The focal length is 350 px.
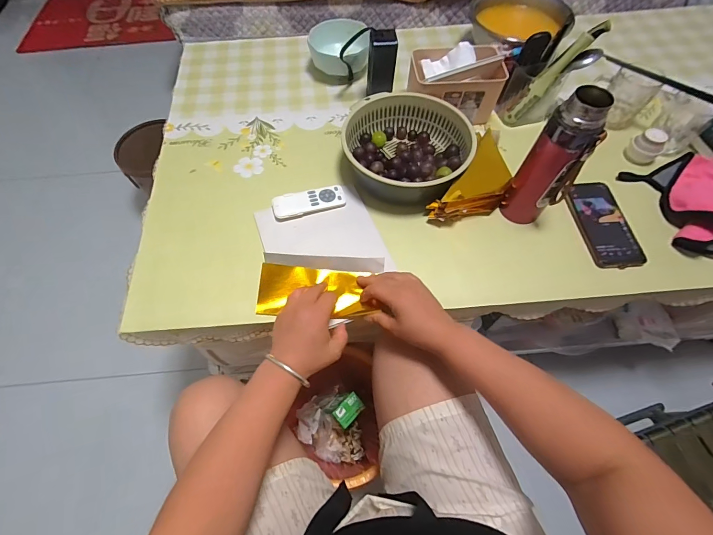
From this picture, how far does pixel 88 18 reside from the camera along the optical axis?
192.7 centimetres

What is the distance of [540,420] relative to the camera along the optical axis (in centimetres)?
38.0

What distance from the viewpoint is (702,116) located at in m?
0.649

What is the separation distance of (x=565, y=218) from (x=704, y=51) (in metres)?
0.657

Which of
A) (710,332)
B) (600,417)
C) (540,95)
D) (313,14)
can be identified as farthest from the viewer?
(313,14)

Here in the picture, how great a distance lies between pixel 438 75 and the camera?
692 mm

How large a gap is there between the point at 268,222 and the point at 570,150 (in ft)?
1.498

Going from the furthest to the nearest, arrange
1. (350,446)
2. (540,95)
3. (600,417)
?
1. (350,446)
2. (540,95)
3. (600,417)

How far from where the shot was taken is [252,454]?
362 millimetres

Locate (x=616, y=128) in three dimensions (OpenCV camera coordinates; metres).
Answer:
(0.517, -0.278, 0.742)

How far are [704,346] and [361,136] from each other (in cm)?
110.1

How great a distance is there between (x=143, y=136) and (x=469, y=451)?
113.0 cm

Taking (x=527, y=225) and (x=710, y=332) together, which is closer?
(x=527, y=225)

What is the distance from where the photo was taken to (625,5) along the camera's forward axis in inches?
52.58

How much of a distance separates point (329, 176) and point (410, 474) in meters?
0.503

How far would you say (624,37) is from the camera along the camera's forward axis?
0.925 metres

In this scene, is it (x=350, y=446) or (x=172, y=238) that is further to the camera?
(x=350, y=446)

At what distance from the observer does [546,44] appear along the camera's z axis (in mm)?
649

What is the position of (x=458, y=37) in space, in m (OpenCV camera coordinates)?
(0.250, -0.577, 0.901)

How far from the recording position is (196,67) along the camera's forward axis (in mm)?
829

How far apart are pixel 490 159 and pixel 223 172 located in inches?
19.47

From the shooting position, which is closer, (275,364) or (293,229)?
(275,364)

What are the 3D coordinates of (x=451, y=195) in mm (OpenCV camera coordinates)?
(148, -115, 570)
